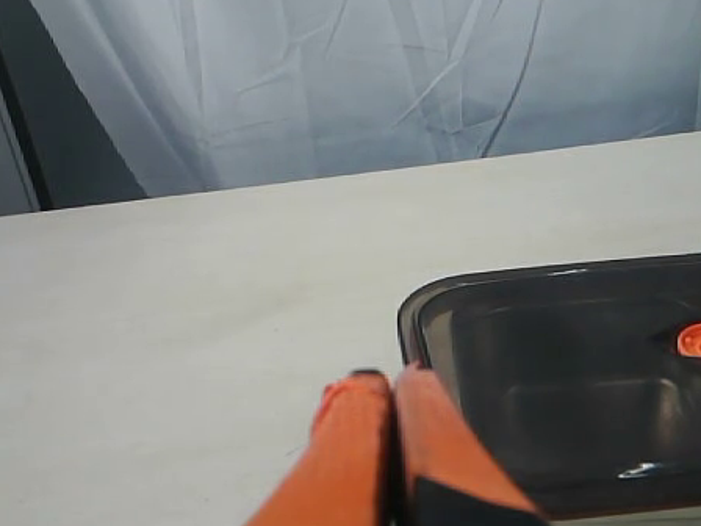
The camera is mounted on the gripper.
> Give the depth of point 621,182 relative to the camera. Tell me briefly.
Its depth is about 63.7cm.
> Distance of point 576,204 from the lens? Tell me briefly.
It's roughly 60.9cm from the lens.
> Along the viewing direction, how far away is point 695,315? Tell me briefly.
I'd say 37.6cm.
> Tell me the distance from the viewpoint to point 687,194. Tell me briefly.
I'd say 60.3cm.
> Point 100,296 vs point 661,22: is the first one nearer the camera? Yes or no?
yes
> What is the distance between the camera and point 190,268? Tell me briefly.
Roughly 58.3cm.
